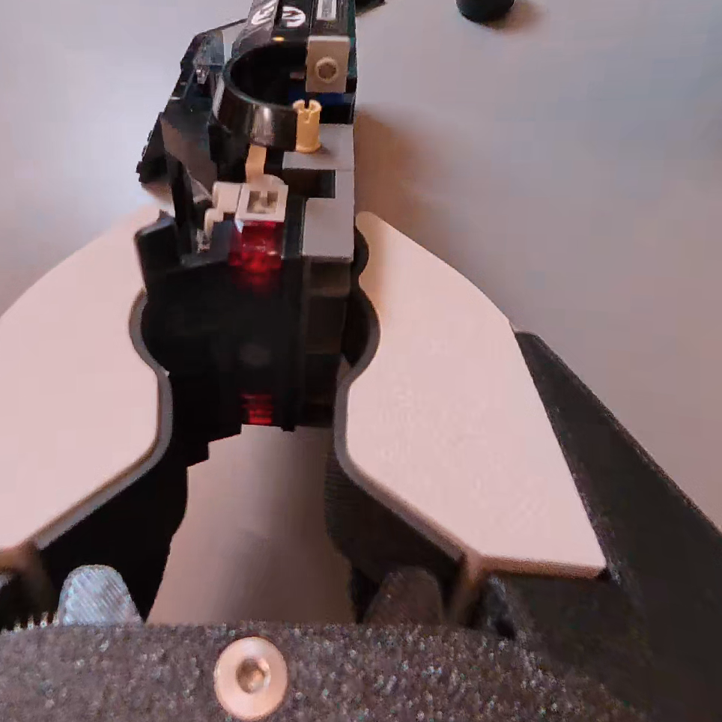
Determine whether the spot at pixel [214, 671] or the spot at pixel [100, 240] is closer to the camera. -> spot at pixel [214, 671]
Camera-to-spot at pixel [144, 420] range? Report lengths in centimetres. Just the number. -> 7.5
From where this photo was taken, how far away is the car model seen at [267, 166]? Report lengths in centimetres. Just the number. -> 10.3
Determine the additional camera distance of the spot at pixel [294, 55] over the spot at pixel [98, 712]. Report lengths in centimetres. Just the number. -> 6.8
Next, the distance between the spot at pixel [188, 651] and the car model seen at [267, 166]. Report lengths in centimetres. Just the number. -> 7.8
If you stretched a string from the spot at pixel [100, 240] straight to the spot at pixel [98, 712], how long would it be? Report lengths in centimetres. Just the number. -> 7.9
